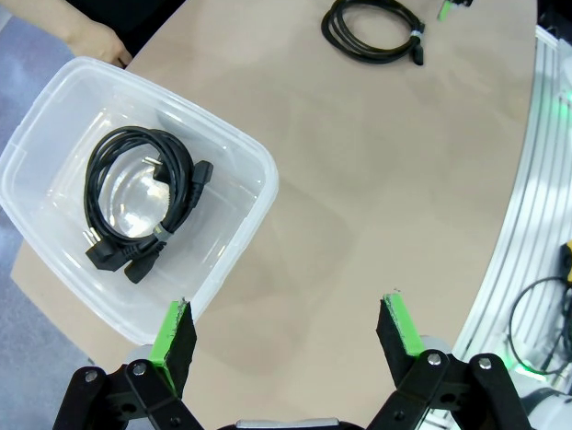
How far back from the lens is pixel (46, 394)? around 116.8 centimetres
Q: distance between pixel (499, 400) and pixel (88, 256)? around 36.7 centimetres
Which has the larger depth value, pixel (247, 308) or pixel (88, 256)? pixel (247, 308)
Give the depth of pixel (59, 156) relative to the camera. around 39.1 centimetres
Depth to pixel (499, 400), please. around 7.0 centimetres
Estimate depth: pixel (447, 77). around 42.9 centimetres
